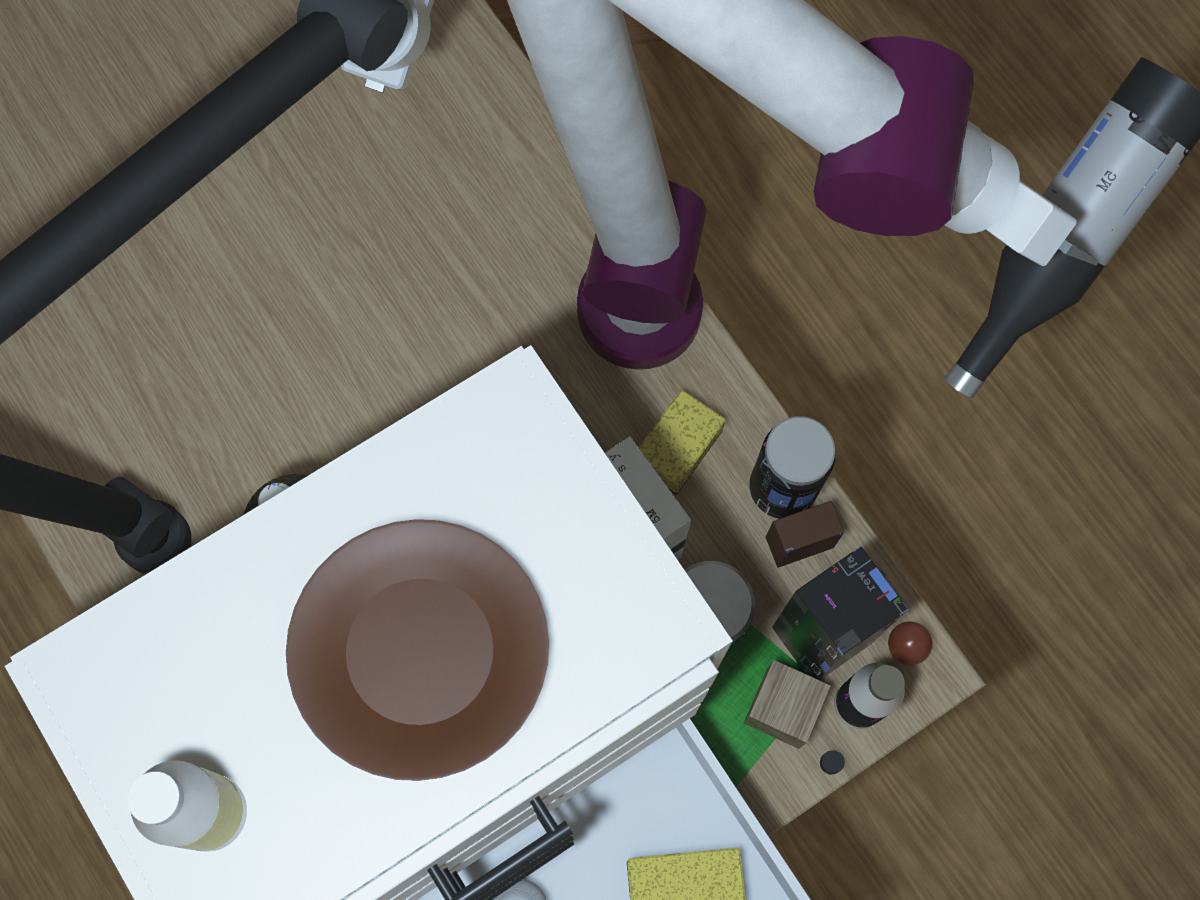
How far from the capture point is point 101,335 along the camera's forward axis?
167.5cm

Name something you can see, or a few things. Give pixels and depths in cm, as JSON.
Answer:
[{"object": "ball", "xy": [910, 643], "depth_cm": 155.2}, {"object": "jar", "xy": [792, 466], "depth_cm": 149.7}]

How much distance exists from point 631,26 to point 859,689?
5.404ft

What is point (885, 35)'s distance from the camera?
2810 mm

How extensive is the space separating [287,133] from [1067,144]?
1.535 m

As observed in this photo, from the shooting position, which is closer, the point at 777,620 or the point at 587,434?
the point at 587,434

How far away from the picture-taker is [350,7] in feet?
3.702

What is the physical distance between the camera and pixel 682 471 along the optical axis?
5.246 feet

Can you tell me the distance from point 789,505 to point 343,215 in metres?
0.569

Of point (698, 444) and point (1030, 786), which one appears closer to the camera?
point (698, 444)

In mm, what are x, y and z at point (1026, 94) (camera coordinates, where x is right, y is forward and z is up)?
(737, 2781, 614)

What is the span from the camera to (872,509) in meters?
2.573

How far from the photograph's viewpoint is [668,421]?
161.3cm

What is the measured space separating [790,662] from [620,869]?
0.930 ft

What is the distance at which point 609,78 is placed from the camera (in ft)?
3.887

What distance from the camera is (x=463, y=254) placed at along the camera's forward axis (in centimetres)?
170.5

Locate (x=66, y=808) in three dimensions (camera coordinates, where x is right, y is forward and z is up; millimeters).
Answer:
(-806, 2431, -541)

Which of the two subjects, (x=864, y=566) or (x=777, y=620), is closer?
(x=864, y=566)
